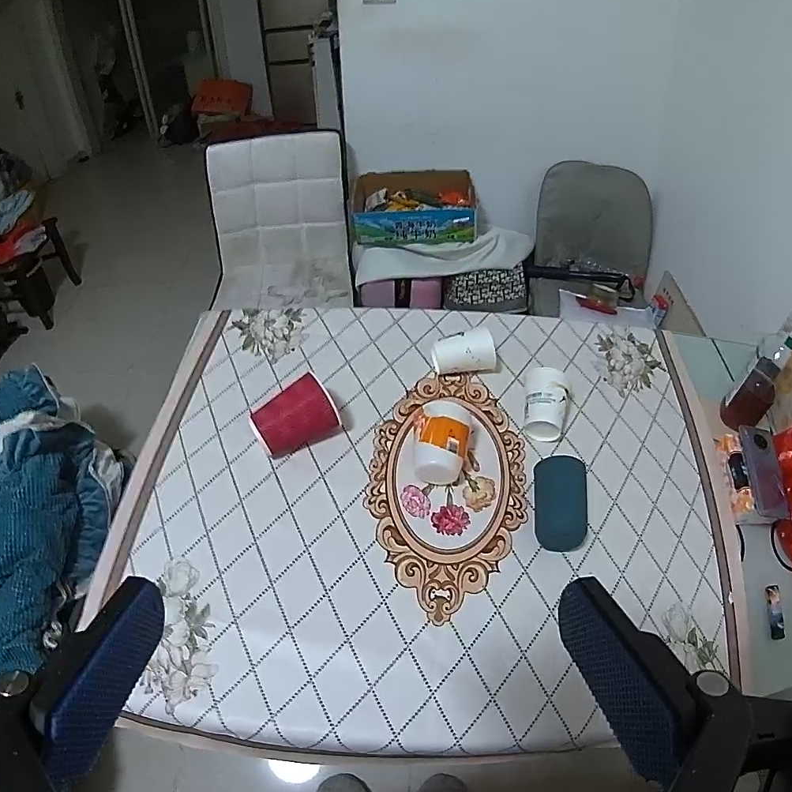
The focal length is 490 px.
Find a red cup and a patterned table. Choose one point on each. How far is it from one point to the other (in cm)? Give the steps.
Red cup: at (296, 415), depth ≈ 63.4 cm
Patterned table: at (292, 636), depth ≈ 52.6 cm
Difference in the image plane ≈ 26.0 cm
Depth difference = 63.4 - 52.6 = 10.8 cm
Total distance = √(difference in the image plane² + depth difference²) = √(26.0² + 10.8²) = 28.2 cm
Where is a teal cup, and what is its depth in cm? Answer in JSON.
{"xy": [561, 504], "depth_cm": 55.1}
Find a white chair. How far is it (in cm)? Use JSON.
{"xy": [280, 218], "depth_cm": 132.8}
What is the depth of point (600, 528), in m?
0.582
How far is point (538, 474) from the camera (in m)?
0.588
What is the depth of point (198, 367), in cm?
78.8
